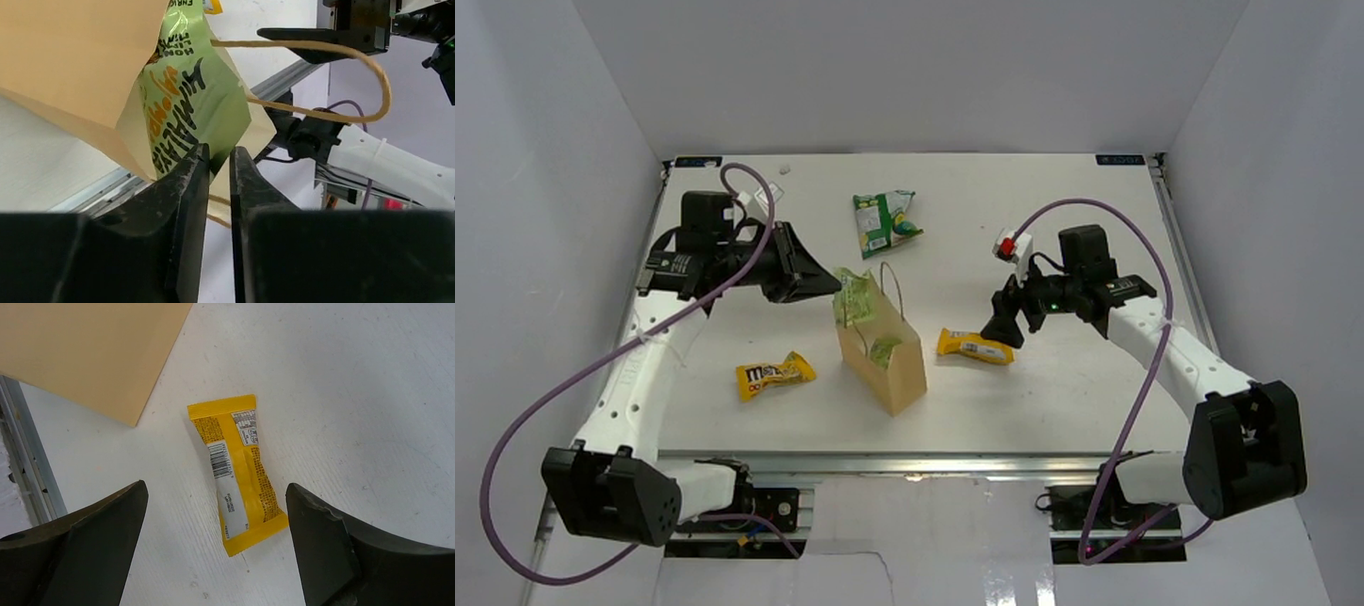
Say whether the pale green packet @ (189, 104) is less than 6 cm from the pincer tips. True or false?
True.
